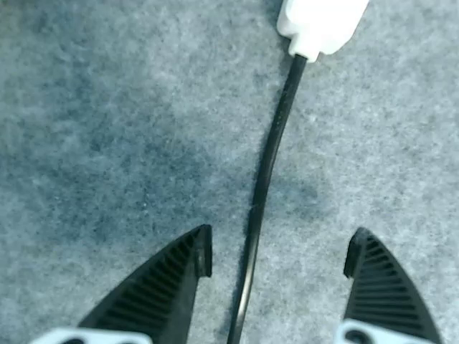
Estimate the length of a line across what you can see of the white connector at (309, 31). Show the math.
Physical size ≈ 2.9 cm
Opposite edges: (278, 31), (354, 31)
Apparent size = 354 - 278 = 76 px
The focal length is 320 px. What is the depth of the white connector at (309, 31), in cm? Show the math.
Depth = focal length × physical size / apparent size = 320 × 2.9 / 76 = 12.2 cm
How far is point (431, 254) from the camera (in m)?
0.14
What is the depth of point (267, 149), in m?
0.13
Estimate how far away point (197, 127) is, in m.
0.13
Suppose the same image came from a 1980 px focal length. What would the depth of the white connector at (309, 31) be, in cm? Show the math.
Depth = focal length × physical size / apparent size = 1980 × 2.9 / 76 = 75.6 cm
